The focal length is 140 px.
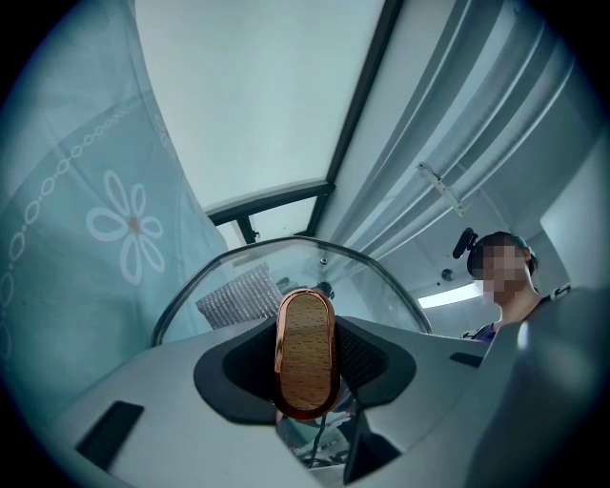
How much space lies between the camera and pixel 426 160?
27.54 inches

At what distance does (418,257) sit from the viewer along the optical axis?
1645mm

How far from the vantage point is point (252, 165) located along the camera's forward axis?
2.810 ft

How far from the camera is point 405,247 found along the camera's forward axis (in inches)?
71.30

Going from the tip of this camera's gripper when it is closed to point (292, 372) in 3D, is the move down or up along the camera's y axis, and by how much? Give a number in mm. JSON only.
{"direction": "down", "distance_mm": 26}

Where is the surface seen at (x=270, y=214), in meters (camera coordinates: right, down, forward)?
(-0.325, -0.292, 1.355)

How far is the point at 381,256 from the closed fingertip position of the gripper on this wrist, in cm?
157.5

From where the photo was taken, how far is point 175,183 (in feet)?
0.992

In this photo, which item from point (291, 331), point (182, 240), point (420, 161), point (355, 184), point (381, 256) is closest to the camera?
point (291, 331)

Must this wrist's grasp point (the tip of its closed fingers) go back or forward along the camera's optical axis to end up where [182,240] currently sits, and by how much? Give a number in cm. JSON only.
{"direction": "forward", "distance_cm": 16.5}

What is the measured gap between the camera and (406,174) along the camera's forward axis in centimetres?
87.8

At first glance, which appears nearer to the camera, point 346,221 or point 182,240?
point 182,240

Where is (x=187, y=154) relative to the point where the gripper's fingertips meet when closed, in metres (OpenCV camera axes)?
(-0.634, -0.540, 0.461)

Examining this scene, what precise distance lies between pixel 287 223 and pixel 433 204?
4.561 feet

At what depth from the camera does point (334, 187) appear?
4.369 feet

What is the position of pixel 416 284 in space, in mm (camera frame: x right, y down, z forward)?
(1670, 583, 1768)

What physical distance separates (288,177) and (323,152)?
1.156 feet

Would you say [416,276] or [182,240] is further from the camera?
[416,276]

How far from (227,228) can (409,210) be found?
1.528 meters

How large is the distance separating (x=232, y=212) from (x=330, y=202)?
99.1cm

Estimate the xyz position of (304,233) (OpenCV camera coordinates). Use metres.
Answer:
(0.009, -0.175, 2.067)

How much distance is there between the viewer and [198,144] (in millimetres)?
564

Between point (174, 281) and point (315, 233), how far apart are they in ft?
6.380

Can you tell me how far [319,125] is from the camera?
804 millimetres

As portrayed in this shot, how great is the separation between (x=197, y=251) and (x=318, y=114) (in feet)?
3.314

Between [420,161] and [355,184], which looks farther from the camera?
[355,184]

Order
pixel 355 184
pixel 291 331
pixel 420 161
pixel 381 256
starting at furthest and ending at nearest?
pixel 381 256 → pixel 355 184 → pixel 420 161 → pixel 291 331
